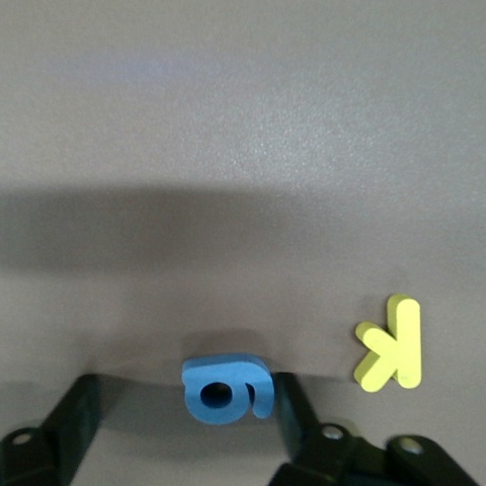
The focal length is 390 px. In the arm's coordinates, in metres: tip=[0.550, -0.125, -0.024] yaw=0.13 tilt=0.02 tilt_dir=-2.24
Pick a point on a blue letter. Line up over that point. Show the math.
Blue letter: at (227, 387)
Where the gripper would land: (188, 387)
Offset right in the image ≈ 0.015 m
Offset up in the image ≈ 0.010 m
Image right, in the arm's axes = (cos(yaw), sin(yaw)) = (cos(0.13), sin(0.13)) = (0.992, 0.130)
Image up, in the arm's axes = (-sin(yaw), cos(yaw)) = (-0.130, 0.992)
Move = offset right * image right + offset up * image up = 0.015 * (0.992, 0.130) + 0.010 * (-0.130, 0.992) = (0.014, 0.012) m
New position = tip + move = (0.550, -0.125) + (0.014, 0.012) = (0.564, -0.113) m
Length of the move = sqrt(0.014^2 + 0.012^2) = 0.018 m
Lined up before moving (within 0.02 m)? 0.018 < 0.02, so yes
